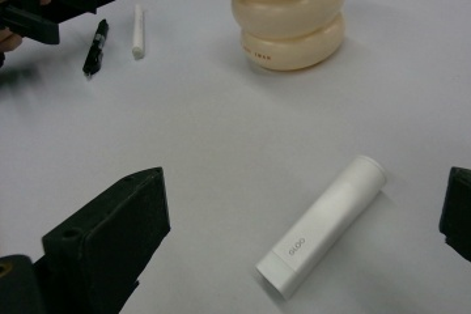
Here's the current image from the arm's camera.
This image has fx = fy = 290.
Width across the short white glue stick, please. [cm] 2.2 cm
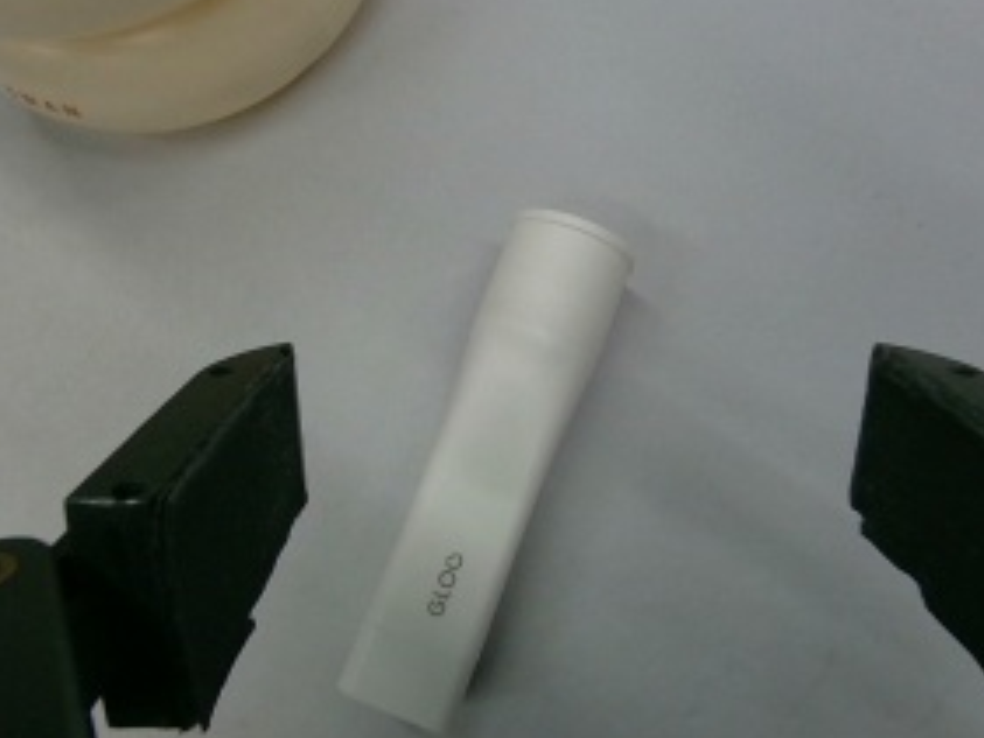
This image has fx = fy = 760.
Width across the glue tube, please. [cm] 2.0 cm
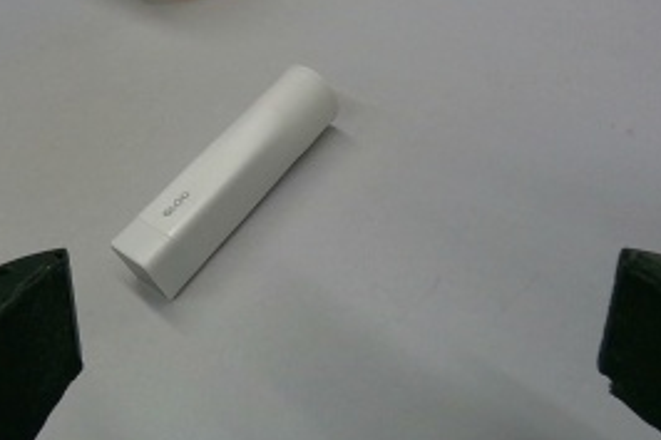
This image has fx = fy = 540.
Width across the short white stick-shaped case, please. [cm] 2.4 cm
